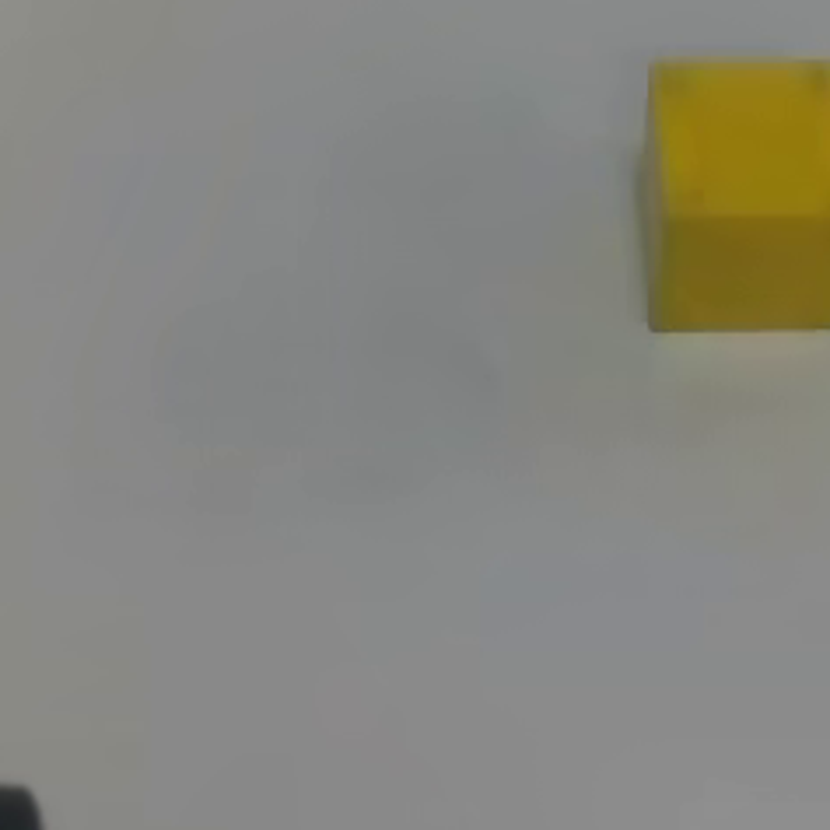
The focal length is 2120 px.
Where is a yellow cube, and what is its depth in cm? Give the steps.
Position in the image: (754, 197)
Edges: (754, 61), (754, 327)
Size in pixels = 327 - 61 = 266 px
Real size ~ 5.4 cm
Depth = focal length * real size / size in pixels = 2120 * 5.4 / 266 = 43.0 cm
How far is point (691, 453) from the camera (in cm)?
42.4
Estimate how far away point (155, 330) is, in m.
0.433
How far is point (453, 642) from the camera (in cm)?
39.5
